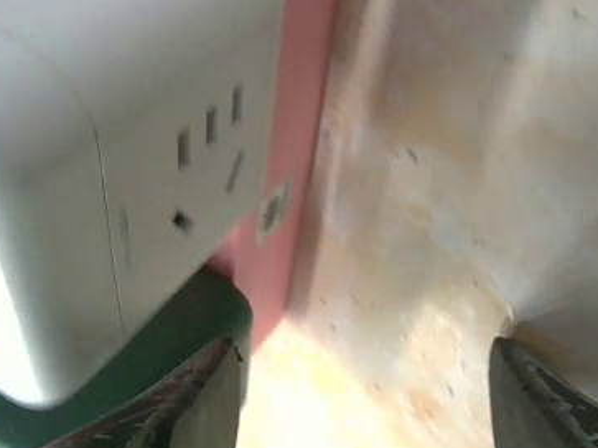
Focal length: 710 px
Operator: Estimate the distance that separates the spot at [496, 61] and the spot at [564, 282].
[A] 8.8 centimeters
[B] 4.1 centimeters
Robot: B
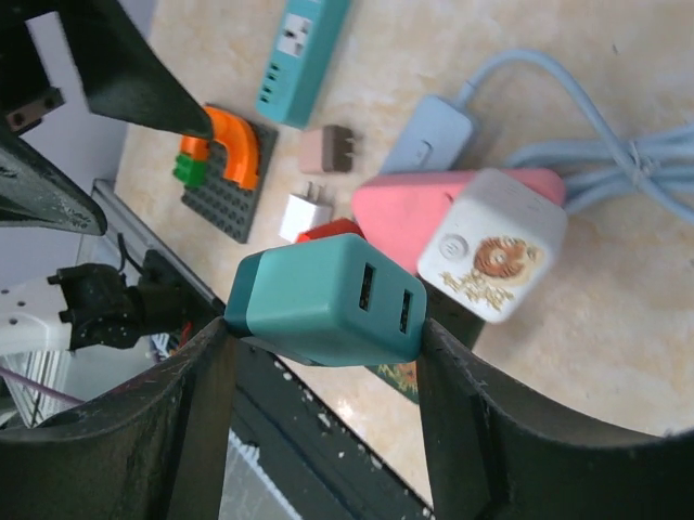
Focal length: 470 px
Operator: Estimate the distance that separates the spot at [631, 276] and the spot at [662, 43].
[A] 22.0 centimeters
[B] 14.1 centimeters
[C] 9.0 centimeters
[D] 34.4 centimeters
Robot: B
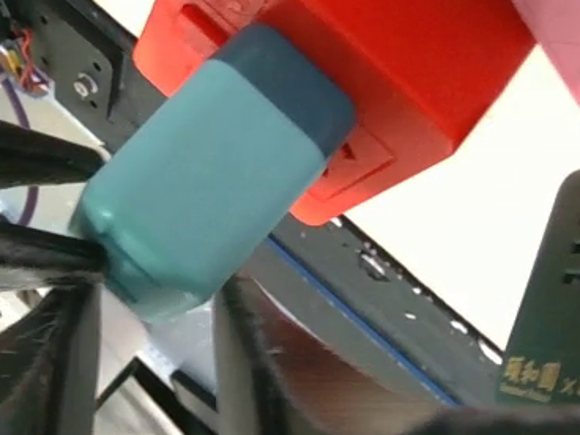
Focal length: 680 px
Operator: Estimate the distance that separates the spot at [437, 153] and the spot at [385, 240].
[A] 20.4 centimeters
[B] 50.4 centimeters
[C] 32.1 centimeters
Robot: A
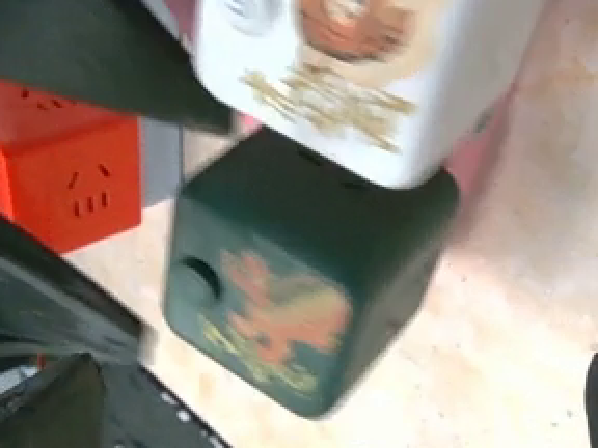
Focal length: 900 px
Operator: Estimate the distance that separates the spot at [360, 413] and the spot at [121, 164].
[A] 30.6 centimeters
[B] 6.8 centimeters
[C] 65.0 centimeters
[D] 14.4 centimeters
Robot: D
